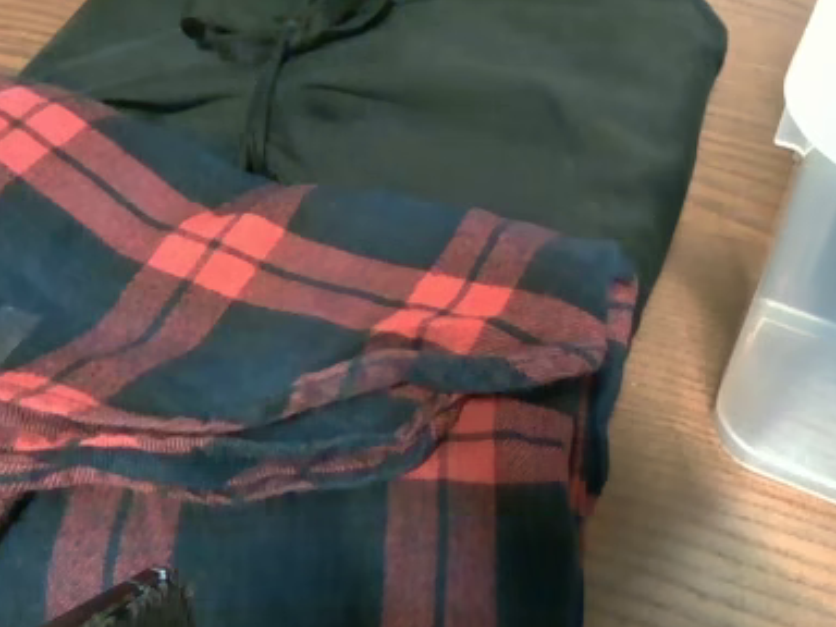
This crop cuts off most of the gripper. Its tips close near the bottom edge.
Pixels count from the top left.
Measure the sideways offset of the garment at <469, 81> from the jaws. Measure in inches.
0.7 inches to the left
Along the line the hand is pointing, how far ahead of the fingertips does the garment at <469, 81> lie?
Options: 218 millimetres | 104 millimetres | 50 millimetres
218 millimetres
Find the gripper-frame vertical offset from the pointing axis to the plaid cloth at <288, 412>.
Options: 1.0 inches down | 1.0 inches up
1.0 inches down
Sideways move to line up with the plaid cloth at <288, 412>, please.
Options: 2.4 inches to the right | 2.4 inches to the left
2.4 inches to the left
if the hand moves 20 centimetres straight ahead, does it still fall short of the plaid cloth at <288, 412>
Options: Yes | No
No
